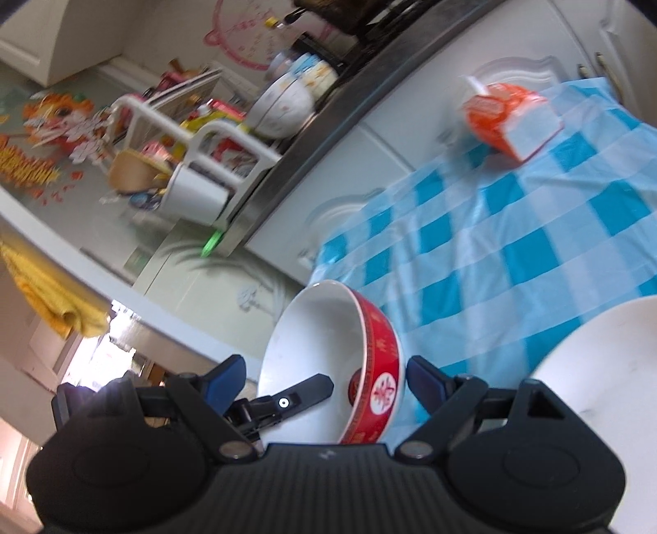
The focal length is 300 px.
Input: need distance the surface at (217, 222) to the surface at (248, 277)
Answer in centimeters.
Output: 18.1
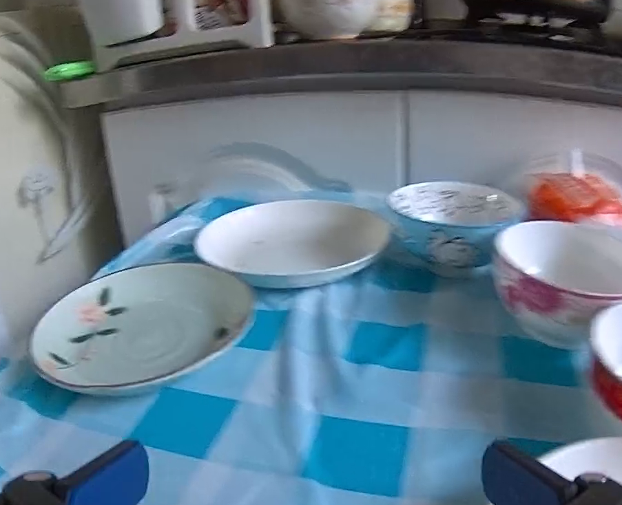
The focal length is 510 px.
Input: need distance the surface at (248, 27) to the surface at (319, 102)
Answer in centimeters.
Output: 11.7
